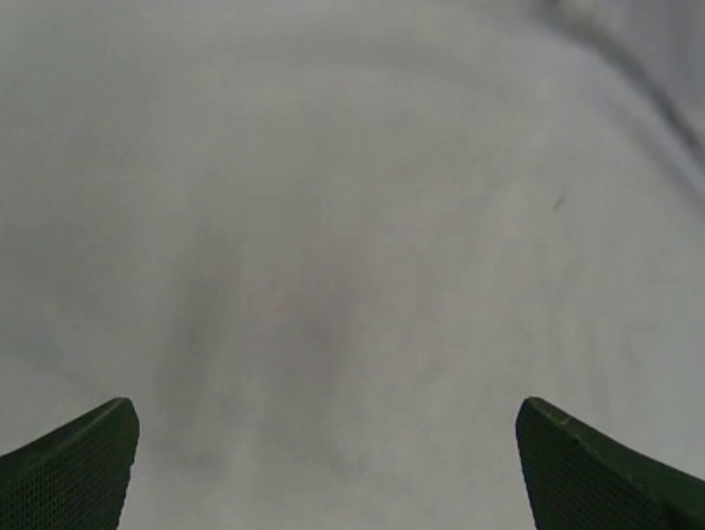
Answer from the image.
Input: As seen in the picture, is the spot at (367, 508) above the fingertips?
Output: No
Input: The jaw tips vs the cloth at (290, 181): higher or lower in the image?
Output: Lower
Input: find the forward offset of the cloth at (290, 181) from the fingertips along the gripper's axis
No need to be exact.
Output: About 12 centimeters
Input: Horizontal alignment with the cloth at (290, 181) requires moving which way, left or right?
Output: Left
